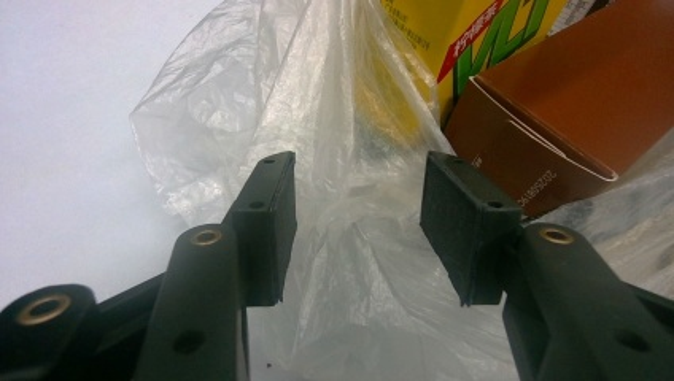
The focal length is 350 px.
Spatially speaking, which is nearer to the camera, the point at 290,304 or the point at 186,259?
the point at 186,259

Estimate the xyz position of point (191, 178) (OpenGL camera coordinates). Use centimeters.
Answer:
(-5.8, 0.5, -13.7)

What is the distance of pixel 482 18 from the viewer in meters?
0.101

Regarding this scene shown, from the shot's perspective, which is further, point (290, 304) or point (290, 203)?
point (290, 304)

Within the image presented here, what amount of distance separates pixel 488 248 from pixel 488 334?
59 millimetres

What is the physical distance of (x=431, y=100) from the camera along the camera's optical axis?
4.20 inches

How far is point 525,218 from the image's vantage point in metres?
0.113

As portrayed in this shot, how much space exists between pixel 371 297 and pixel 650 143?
0.316ft

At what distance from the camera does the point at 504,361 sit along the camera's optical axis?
11.4 centimetres

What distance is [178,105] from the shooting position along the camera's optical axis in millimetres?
129

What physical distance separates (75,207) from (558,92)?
18.3 centimetres

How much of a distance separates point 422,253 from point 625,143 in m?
0.068

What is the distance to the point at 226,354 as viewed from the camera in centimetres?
4.7

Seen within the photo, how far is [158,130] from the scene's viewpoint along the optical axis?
0.129 meters

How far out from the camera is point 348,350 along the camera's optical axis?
114 millimetres

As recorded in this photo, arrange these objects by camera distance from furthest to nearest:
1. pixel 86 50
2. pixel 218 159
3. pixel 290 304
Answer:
pixel 86 50, pixel 218 159, pixel 290 304

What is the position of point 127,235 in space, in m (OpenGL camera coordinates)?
(-0.081, -0.017, -0.133)
